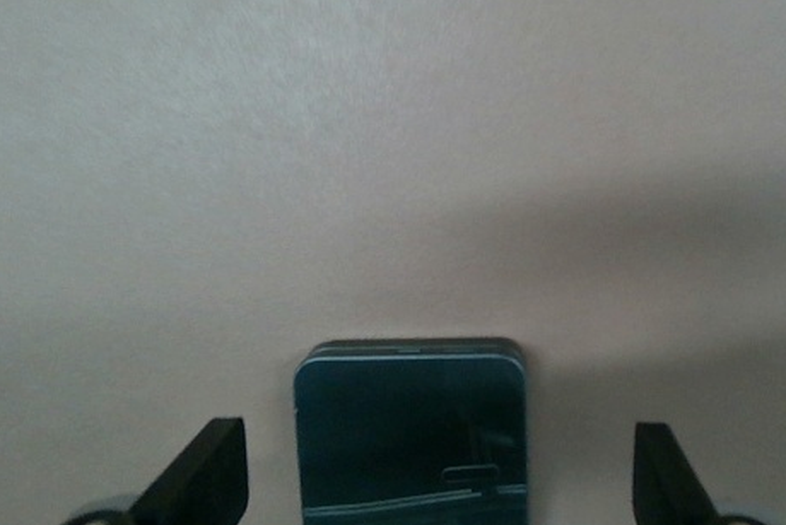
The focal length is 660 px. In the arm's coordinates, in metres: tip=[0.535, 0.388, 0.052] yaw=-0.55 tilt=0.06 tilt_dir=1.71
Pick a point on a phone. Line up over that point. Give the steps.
Phone: pixel (410, 426)
Spot straight below the gripper: (458, 383)
Gap right in the image ≈ -0.014 m
Gap up in the image ≈ -0.013 m
Image right, in the arm's axes = (cos(yaw), sin(yaw)) = (cos(-0.55), sin(-0.55)) = (0.853, -0.523)
Image up, in the arm's axes = (-sin(yaw), cos(yaw)) = (0.523, 0.853)
Move = gap right × image right + gap up × image up = -0.014 × (0.853, -0.523) + (-0.013) × (0.523, 0.853) = (-0.019, -0.004) m
New position = tip + move = (0.535, 0.388) + (-0.019, -0.004) = (0.516, 0.384) m
Length of the move = √((-0.019)² + (-0.004)²) = 0.019 m
Lined up before the move (within 0.02 m)? 0.019 < 0.02, so yes
